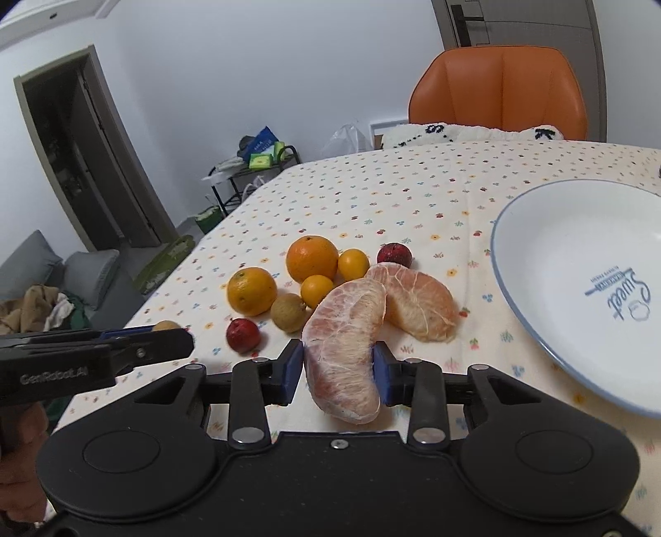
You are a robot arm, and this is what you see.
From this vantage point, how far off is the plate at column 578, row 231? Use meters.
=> roughly 0.18 meters
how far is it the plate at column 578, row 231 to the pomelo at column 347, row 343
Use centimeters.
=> roughly 20 centimeters
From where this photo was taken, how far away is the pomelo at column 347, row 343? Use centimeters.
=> roughly 13 centimeters
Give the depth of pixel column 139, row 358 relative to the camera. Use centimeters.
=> roughly 13 centimeters
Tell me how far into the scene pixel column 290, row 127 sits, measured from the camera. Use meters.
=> roughly 1.77 meters
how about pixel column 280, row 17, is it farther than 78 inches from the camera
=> no
